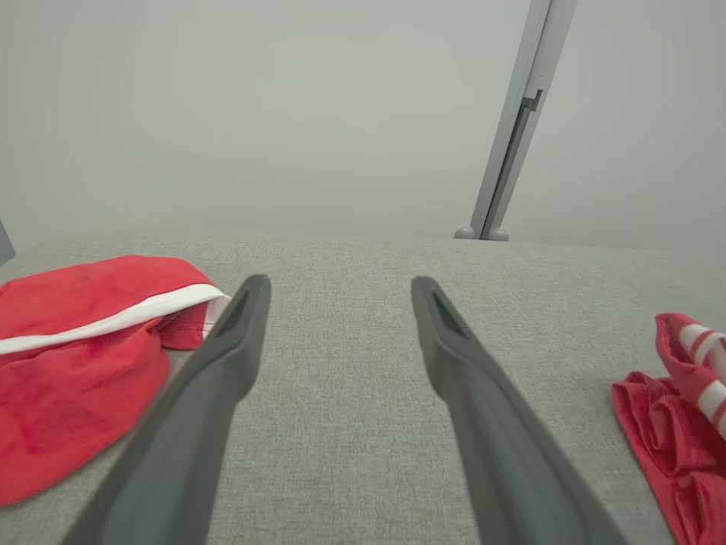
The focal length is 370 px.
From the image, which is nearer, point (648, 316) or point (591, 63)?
point (648, 316)

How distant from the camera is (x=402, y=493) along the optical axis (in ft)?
0.628

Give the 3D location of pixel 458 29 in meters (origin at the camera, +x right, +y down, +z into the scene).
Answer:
(0.145, -0.371, 0.553)

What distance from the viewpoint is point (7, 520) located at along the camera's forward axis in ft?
0.535

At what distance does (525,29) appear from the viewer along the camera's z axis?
1.824 ft

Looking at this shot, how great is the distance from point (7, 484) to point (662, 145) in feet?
3.062

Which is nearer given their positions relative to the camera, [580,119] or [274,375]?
[274,375]

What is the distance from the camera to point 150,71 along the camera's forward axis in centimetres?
56.1

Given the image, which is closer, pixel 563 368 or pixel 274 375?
pixel 274 375

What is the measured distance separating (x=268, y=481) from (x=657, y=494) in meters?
0.205

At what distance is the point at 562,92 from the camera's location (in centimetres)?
61.3

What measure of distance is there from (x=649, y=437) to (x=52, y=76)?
85.0 cm

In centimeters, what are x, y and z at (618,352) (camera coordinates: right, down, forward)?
(19.4, 6.1, 28.6)

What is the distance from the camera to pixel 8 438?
6.99 inches

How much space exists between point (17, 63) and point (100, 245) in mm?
435

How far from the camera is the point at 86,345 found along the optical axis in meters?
0.204

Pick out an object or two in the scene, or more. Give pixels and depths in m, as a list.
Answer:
- garment [671, 409]: 0.207 m

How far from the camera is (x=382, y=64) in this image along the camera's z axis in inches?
22.61
